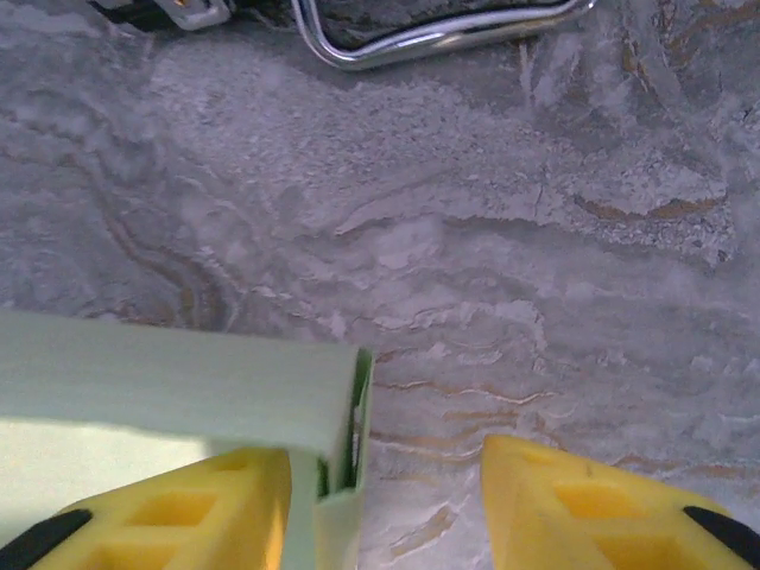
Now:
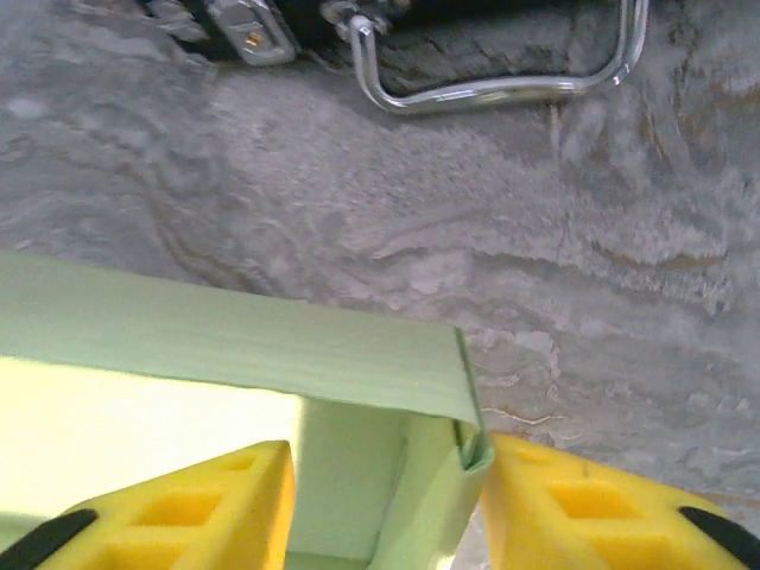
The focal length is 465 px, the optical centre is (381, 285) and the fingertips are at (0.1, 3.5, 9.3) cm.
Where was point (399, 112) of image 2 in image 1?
[351, 67]
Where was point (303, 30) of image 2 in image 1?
out of view
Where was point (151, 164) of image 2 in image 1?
[94, 152]
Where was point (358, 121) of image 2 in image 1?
[308, 83]
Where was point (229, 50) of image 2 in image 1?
[162, 16]
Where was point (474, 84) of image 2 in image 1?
[431, 28]
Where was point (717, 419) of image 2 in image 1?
[724, 383]
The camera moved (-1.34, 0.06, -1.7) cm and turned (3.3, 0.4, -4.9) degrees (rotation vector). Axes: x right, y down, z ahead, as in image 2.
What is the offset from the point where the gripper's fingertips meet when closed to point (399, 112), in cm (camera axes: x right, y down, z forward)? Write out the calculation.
In image 1: (351, 67)
Lens distortion: small
Without the rotation = (351, 67) rotated by (-3.3, -0.4, 4.9) degrees = (366, 97)
Parallax in x = 366 - 399 = -33 px
Pixels from centre = 366 - 381 = -15 px
Depth = (focal length * move right - pixels from centre * move ahead) / parallax = (465 * (-1.34) - (-15) * (-1.7)) / (-33) = (-623.1 - 25.5) / (-33) = -648.6 / (-33) = 19.7 cm
Right of the camera = (x - centre x) * depth / focal length = (399 - 381) * 19.7 / 465 = 0.8 cm
Down from the camera = (y - centre y) * depth / focal length = (112 - 285) * 19.7 / 465 = -7.3 cm
Offset = (right, down, depth) - fingertips = (0.8, -7.3, 19.7) - (0.1, 3.5, 9.3) = (0.7, -10.8, 10.4) cm
Would the fingertips close on that exact spot? no
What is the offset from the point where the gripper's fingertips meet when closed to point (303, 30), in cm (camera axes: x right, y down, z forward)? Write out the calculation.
In image 1: out of view, so can't triangulate
Depth by eye: about 19.4 cm
Right of the camera: about -3.3 cm
Down from the camera: about -10.8 cm
Offset = (right, down, depth) - fingertips = (-3.3, -10.8, 19.4) - (0.1, 3.5, 9.3) = (-3.4, -14.3, 10.1) cm
Would the fingertips close on that exact spot? no
